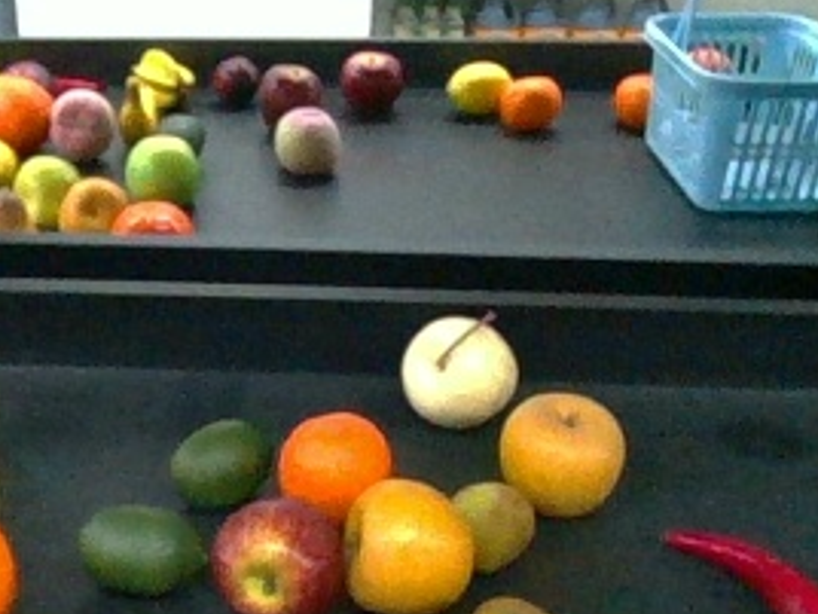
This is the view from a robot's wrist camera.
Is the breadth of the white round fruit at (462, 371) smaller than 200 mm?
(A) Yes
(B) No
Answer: A
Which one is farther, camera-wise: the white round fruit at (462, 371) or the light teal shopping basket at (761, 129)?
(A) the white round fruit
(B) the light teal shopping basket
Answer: B
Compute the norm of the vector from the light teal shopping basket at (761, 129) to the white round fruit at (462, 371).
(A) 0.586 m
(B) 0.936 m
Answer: A
